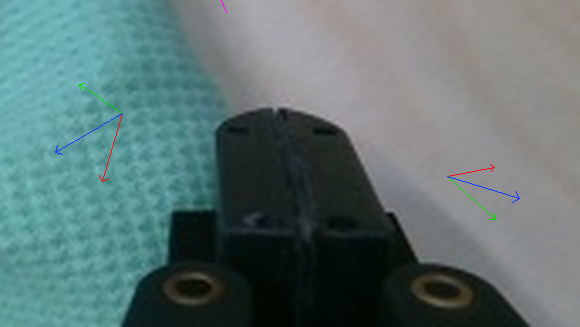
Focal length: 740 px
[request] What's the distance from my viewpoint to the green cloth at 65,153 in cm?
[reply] 8.6 cm
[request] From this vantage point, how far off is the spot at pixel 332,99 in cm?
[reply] 13.2 cm
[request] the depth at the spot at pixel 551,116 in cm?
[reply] 13.1 cm
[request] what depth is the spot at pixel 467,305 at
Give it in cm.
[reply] 7.1 cm
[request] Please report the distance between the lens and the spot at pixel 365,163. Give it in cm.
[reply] 12.8 cm
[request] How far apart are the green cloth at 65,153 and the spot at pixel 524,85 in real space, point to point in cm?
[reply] 8.3 cm
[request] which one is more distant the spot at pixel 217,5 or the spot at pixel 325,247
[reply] The spot at pixel 217,5
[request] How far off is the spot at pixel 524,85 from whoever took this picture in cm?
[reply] 13.3 cm
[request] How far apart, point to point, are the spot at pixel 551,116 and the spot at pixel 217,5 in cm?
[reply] 6.3 cm
